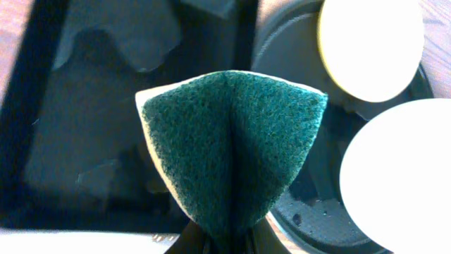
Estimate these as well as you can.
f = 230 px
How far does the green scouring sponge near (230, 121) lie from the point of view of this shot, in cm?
7.9
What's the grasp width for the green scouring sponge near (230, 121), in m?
0.049
